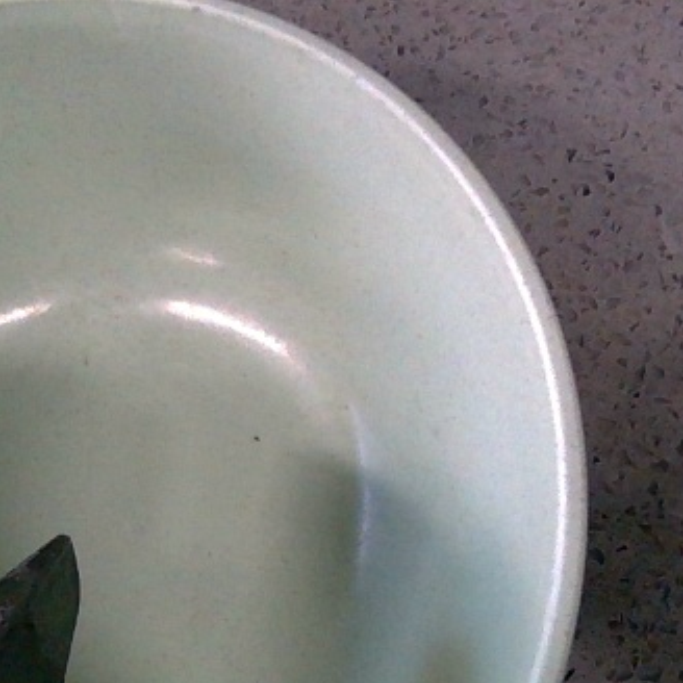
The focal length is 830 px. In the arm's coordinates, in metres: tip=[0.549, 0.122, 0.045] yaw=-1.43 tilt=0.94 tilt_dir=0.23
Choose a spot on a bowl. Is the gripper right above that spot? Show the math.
Bowl: at (107, 265)
Where the gripper would land: (401, 591)
Error right in the image ≈ -0.051 m
Error up in the image ≈ 0.056 m
Image right, in the arm's axes = (cos(yaw), sin(yaw)) = (cos(-1.43), sin(-1.43)) = (0.140, -0.990)
Image up, in the arm's axes = (-sin(yaw), cos(yaw)) = (0.990, 0.140)
Move = error right * image right + error up * image up = -0.051 * (0.140, -0.990) + 0.056 * (0.990, 0.140) = (0.048, 0.058) m
Target = tip + move = (0.549, 0.122) + (0.048, 0.058) = (0.597, 0.180) m
Distance to move = sqrt(0.048^2 + 0.058^2) = 0.075 m
Lined up (within 0.02 m)? 0.075 >= 0.02, so no
